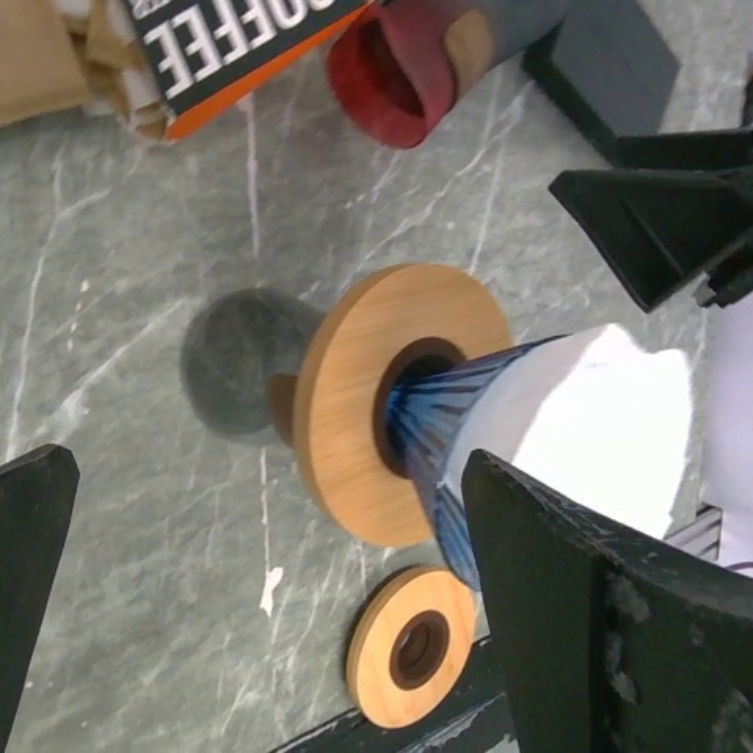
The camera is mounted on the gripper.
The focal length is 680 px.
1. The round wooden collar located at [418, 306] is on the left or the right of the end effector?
Easy: right.
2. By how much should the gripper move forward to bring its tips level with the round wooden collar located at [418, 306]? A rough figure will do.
Estimated 11 centimeters.
